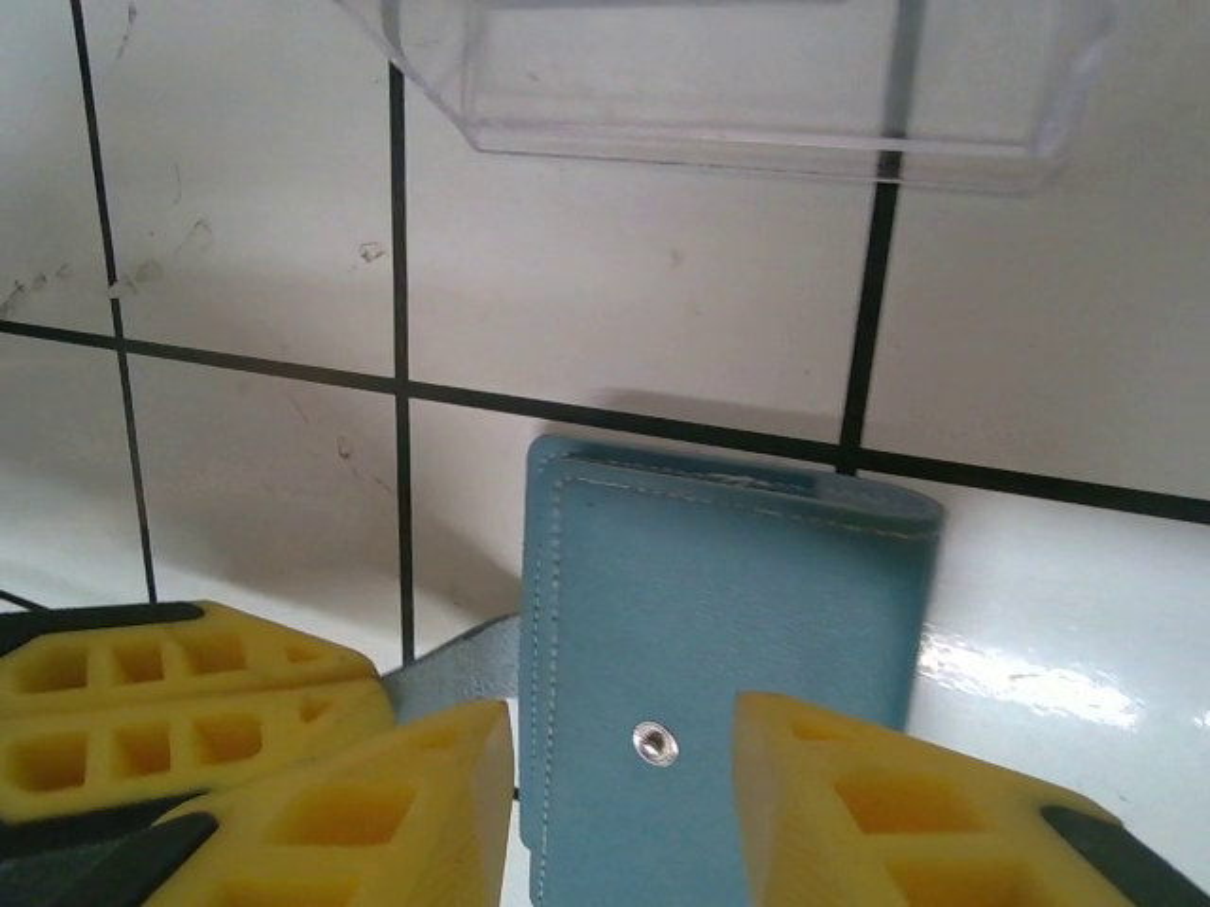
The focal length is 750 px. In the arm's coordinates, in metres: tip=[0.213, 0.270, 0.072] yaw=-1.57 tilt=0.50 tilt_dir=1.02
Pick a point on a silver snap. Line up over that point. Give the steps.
Silver snap: pixel (656, 747)
Spot straight below the gripper: (722, 610)
Gap right in the picture ≈ -0.013 m
Gap up in the picture ≈ -0.031 m
Picture right, in the arm's axes = (cos(yaw), sin(yaw)) = (cos(-1.57), sin(-1.57)) = (0.001, -1.000)
Picture up, in the arm's axes = (-sin(yaw), cos(yaw)) = (1.000, 0.001)
Move = gap right * picture right + gap up * picture up = -0.013 * (0.001, -1.000) + (-0.031) * (1.000, 0.001) = (-0.031, 0.013) m
New position = tip + move = (0.213, 0.270) + (-0.031, 0.013) = (0.182, 0.283) m
Distance to move = sqrt((-0.031)^2 + 0.013^2) = 0.034 m
Lined up before the move (within 0.02 m)? 0.034 >= 0.02, so no
